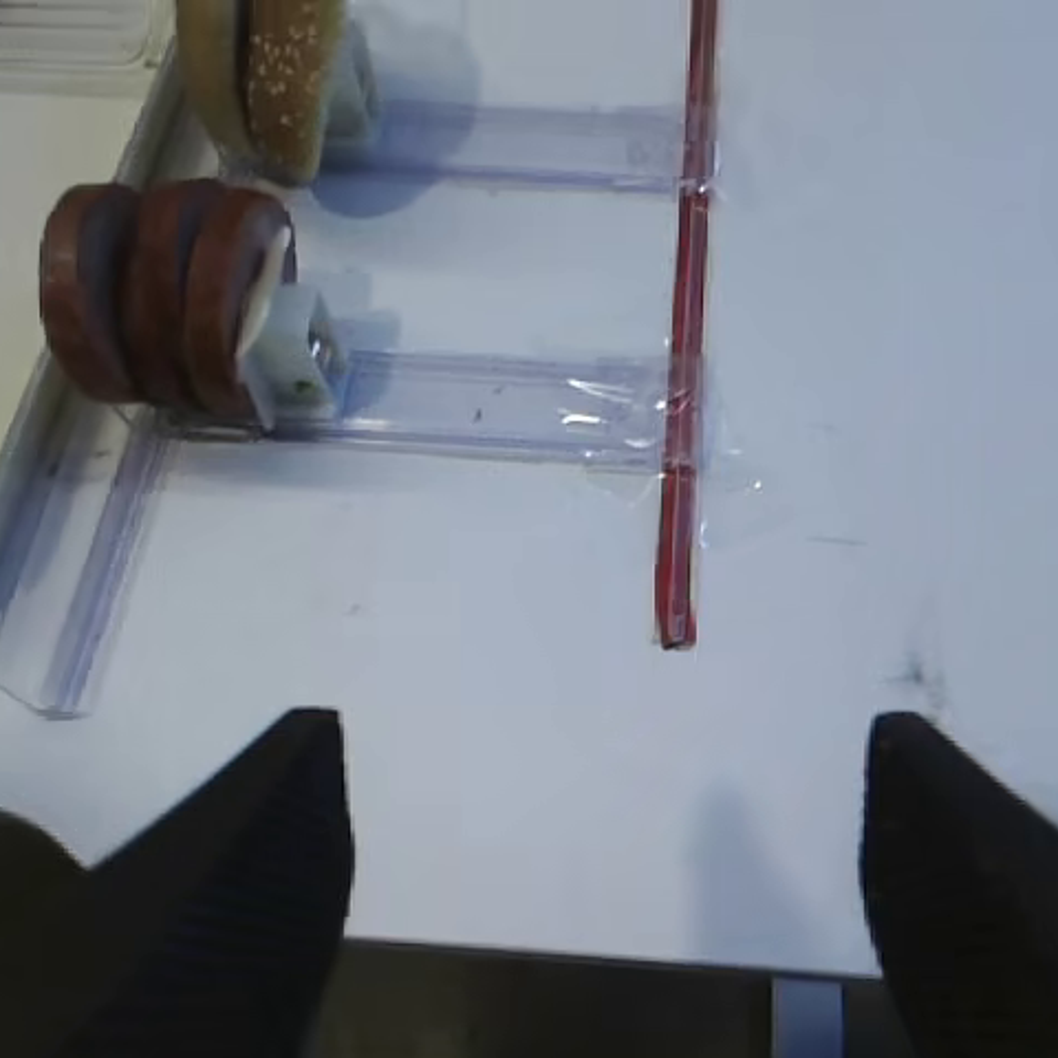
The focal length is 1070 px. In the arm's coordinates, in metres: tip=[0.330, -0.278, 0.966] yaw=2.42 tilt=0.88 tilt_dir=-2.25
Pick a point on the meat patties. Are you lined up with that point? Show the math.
Meat patties: at (162, 300)
Spot straight below the gripper: (631, 957)
Gap right in the picture ≈ -0.125 m
Gap up in the picture ≈ 0.159 m
Picture right, in the arm's axes = (cos(yaw), sin(yaw)) = (cos(2.42), sin(2.42)) = (-0.751, 0.661)
Picture up, in the arm's axes = (-sin(yaw), cos(yaw)) = (-0.661, -0.751)
Move = gap right × picture right + gap up × picture up = -0.125 × (-0.751, 0.661) + 0.159 × (-0.661, -0.751) = (-0.011, -0.202) m
Target = tip + move = (0.330, -0.278) + (-0.011, -0.202) = (0.319, -0.480) m
Distance to move = √((-0.011)² + (-0.202)²) = 0.202 m
Lined up (within 0.02 m)? 0.202 ≥ 0.02, so no
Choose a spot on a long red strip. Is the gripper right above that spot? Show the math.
Long red strip: at (684, 331)
Spot straight below the gripper: (631, 957)
Gap right in the picture ≈ 0.019 m
Gap up in the picture ≈ 0.193 m
Picture right, in the arm's axes = (cos(yaw), sin(yaw)) = (cos(2.42), sin(2.42)) = (-0.751, 0.661)
Picture up, in the arm's axes = (-sin(yaw), cos(yaw)) = (-0.661, -0.751)
Move = gap right × picture right + gap up × picture up = 0.019 × (-0.751, 0.661) + 0.193 × (-0.661, -0.751) = (-0.142, -0.132) m
Target = tip + move = (0.330, -0.278) + (-0.142, -0.132) = (0.188, -0.410) m
Distance to move = √((-0.142)² + (-0.132)²) = 0.194 m
Lined up (within 0.02 m)? 0.194 ≥ 0.02, so no
